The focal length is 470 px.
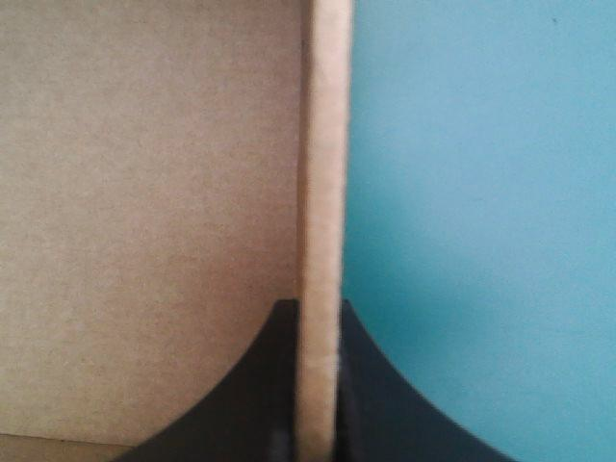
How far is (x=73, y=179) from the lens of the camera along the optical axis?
5.80 inches

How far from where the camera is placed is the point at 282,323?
103 mm

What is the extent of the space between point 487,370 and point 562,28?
0.118 m

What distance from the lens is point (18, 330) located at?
0.155m

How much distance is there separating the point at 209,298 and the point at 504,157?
109 millimetres

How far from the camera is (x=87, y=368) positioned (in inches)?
6.03

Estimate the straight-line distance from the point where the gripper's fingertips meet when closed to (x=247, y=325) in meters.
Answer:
0.036

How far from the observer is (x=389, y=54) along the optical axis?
0.165 m

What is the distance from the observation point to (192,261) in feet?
0.485

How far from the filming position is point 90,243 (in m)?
0.149

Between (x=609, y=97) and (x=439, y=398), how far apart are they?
11.7 cm

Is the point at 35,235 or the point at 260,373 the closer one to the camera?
the point at 260,373

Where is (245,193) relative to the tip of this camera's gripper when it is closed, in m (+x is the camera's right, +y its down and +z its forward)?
(-0.020, -0.037, 0.023)

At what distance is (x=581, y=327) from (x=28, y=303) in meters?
0.182

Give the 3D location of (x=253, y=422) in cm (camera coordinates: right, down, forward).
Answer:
(-0.8, 3.1, 6.8)

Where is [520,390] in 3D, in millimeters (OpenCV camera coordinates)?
(72, 62, 163)

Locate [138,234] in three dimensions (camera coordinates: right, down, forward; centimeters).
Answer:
(-5.2, 0.8, 14.7)

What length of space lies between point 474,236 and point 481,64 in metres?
0.059

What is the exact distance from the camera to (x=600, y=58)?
0.526 ft

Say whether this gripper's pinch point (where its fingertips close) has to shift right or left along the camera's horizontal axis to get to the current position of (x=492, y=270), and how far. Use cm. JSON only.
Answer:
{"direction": "right", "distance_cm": 6.2}

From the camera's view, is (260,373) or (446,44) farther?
(446,44)

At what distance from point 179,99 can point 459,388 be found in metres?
0.133

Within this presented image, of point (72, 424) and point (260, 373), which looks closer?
point (260, 373)

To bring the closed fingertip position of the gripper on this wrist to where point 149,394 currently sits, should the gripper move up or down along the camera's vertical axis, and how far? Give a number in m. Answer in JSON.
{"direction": "down", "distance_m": 0.028}

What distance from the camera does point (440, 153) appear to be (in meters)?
0.164
